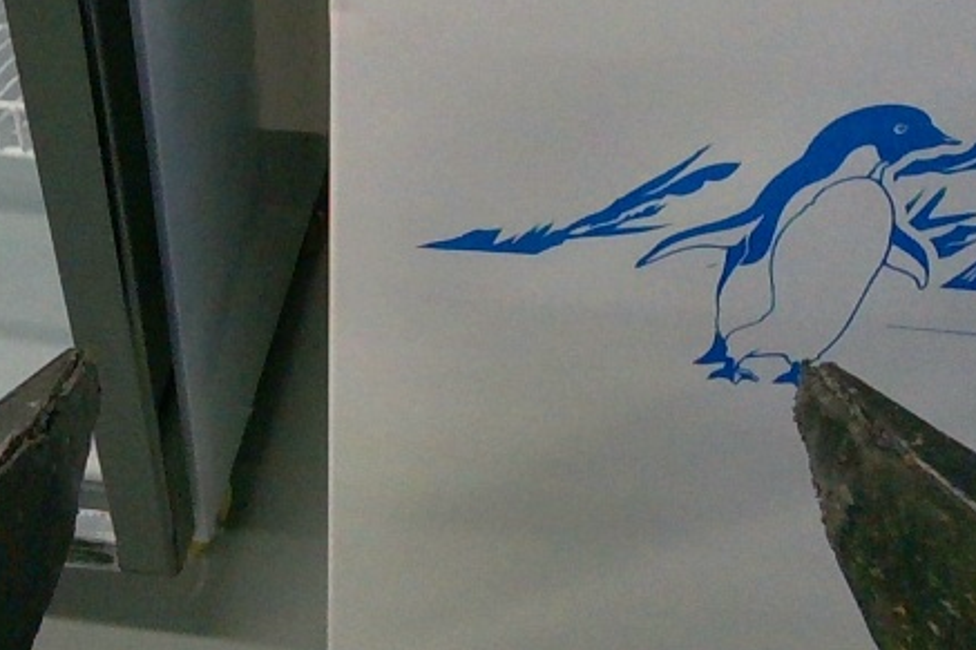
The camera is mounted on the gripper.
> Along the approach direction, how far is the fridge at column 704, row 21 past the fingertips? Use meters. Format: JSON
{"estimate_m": 0.194}
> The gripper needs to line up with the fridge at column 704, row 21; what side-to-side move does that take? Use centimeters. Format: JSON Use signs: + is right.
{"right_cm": 10.0}
